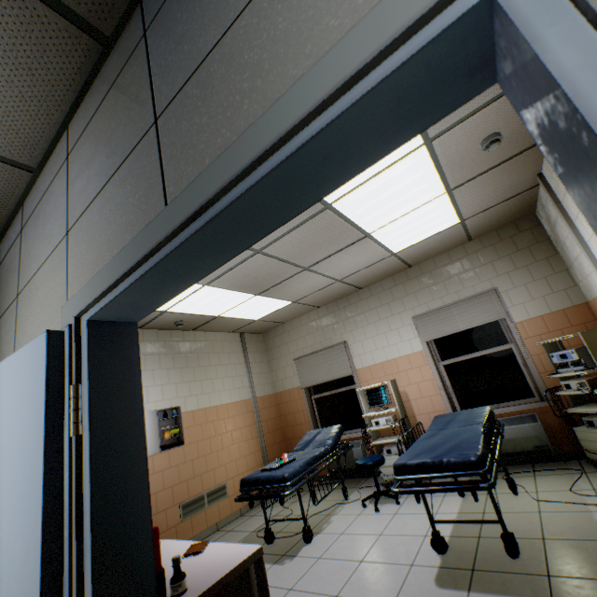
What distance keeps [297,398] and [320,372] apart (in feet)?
2.91

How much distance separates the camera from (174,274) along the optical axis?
3.37 ft

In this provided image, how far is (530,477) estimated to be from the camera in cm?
372

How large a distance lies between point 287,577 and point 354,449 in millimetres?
2743

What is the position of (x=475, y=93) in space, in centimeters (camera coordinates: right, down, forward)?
(37, -43, 62)

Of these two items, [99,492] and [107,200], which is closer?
[99,492]

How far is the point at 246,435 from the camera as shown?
5.83 m

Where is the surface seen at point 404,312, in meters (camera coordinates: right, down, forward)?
(1.91, 0.26, 5.39)

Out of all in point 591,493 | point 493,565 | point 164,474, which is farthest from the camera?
point 164,474

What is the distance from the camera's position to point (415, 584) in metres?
2.37

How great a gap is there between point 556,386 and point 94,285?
507cm

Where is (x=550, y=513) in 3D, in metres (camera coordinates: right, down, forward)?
(2.41, 2.05, 2.85)

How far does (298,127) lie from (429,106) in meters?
0.28

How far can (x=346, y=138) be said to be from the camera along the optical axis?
65cm

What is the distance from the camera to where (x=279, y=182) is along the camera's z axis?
73 centimetres

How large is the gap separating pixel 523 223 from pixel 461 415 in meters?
3.02

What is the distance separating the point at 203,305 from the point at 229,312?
69 cm

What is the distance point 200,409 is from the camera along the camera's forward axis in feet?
17.2

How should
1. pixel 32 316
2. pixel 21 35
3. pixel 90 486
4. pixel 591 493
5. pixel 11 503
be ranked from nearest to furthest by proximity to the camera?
pixel 90 486 → pixel 11 503 → pixel 21 35 → pixel 32 316 → pixel 591 493

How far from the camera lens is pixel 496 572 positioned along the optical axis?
2.28 m

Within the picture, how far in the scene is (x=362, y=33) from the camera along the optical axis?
0.55 m

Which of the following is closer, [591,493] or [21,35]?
[21,35]

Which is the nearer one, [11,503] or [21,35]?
[11,503]
